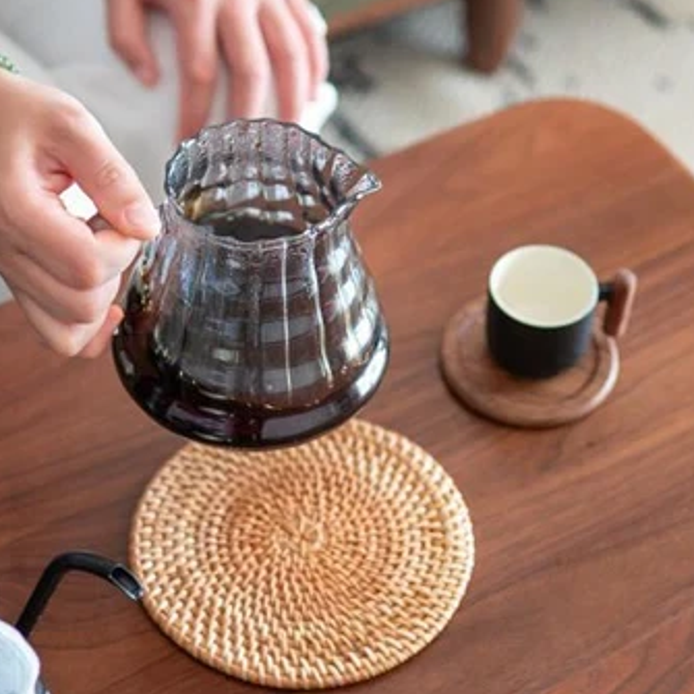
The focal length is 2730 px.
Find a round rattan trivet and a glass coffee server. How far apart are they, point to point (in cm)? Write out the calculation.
Round rattan trivet: at (303, 558), depth ≈ 139.5 cm
Glass coffee server: at (255, 291), depth ≈ 129.1 cm
Offset in the image plane ≈ 14.0 cm
Depth offset = 139.5 - 129.1 = 10.4 cm
Distance = sqrt(offset in the image plane^2 + depth offset^2) = sqrt(14.0^2 + 10.4^2) = 17.4 cm
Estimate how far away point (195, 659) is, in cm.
134.4
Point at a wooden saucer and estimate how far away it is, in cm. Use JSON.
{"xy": [516, 390], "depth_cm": 146.7}
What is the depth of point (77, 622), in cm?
135.7
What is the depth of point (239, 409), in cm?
133.1
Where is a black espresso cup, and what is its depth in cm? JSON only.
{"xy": [550, 309], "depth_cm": 147.7}
